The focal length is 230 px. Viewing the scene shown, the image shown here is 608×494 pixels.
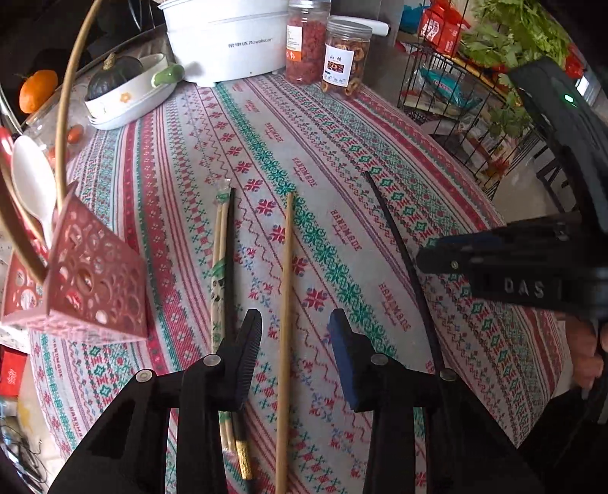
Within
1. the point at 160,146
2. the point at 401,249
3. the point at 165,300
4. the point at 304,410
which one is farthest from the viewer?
the point at 160,146

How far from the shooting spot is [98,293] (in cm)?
10.1

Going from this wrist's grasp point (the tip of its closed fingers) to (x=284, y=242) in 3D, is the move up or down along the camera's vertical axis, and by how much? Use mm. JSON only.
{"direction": "up", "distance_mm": 46}

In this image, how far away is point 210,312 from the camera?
0.16 metres

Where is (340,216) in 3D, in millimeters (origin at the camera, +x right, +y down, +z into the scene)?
(37, -34, 194)

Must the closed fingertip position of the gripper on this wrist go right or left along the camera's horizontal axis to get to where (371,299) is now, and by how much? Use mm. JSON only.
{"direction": "right", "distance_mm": 55}

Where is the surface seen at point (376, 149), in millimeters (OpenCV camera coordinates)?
(89, -121, 234)

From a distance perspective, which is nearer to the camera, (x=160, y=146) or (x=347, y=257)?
(x=347, y=257)

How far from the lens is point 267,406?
131 mm

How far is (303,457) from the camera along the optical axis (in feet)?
0.38

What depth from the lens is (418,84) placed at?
375 mm

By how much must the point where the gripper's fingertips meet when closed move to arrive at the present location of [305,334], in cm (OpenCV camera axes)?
(0.6, 1.9, 2.3)

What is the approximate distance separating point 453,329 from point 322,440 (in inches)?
5.17

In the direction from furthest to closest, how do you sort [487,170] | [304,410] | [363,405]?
[487,170], [304,410], [363,405]

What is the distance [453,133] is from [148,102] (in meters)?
0.56

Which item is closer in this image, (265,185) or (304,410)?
(304,410)

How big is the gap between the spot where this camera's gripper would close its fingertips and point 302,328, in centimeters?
2.9

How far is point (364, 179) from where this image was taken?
0.22 meters

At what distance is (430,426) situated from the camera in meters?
0.05

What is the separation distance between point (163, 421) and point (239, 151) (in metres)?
0.24

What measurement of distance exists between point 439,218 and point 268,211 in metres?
0.17

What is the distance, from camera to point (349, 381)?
0.238ft

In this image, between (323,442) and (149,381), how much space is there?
0.12 metres

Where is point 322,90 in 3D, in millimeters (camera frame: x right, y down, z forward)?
(39, -253, 288)

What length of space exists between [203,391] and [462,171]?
1.061 feet

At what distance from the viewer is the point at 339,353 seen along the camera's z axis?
0.09 metres

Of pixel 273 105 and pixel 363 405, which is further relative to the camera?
pixel 273 105
